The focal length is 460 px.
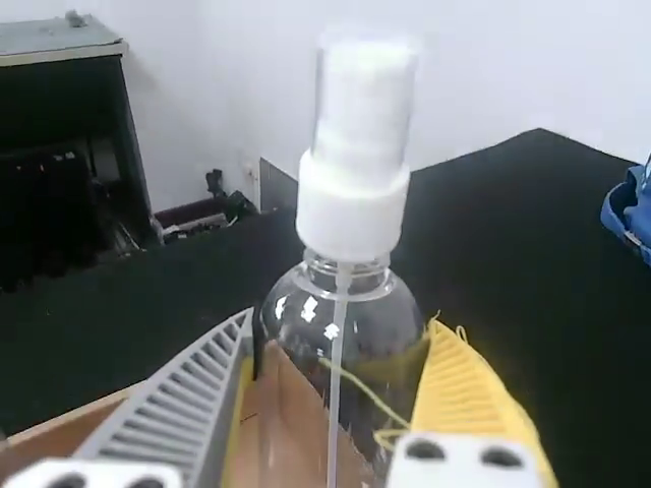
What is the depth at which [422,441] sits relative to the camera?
3.05 inches

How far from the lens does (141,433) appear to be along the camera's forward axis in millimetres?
82

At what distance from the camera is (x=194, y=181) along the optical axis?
1622mm

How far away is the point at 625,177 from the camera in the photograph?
0.53m

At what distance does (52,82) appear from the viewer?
1.33 metres

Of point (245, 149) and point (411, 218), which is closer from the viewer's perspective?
point (411, 218)

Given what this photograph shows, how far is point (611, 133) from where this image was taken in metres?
0.55

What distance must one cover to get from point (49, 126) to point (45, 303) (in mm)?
1259

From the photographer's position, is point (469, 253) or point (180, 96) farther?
point (180, 96)

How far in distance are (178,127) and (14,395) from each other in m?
1.35

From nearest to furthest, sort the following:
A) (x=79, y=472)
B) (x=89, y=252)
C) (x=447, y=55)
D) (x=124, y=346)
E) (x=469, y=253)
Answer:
(x=79, y=472), (x=124, y=346), (x=469, y=253), (x=447, y=55), (x=89, y=252)

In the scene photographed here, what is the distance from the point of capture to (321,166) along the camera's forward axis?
0.09 m

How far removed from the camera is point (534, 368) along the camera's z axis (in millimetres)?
293

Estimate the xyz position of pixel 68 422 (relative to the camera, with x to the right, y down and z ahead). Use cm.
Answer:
(-9.2, 6.9, 17.4)

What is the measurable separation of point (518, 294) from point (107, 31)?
145.9 cm

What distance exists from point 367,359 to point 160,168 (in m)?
1.58

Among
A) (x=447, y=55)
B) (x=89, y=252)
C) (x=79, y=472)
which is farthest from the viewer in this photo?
(x=89, y=252)

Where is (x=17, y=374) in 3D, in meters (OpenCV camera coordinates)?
(-0.181, 0.084, 0.283)

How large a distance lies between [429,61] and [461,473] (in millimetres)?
749

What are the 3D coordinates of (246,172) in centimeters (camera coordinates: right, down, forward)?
(-20.3, -19.8, 140.7)

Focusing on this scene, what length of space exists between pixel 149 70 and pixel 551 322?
54.64 inches

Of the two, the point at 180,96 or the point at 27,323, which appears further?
the point at 180,96

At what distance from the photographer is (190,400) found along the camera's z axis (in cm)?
9.0
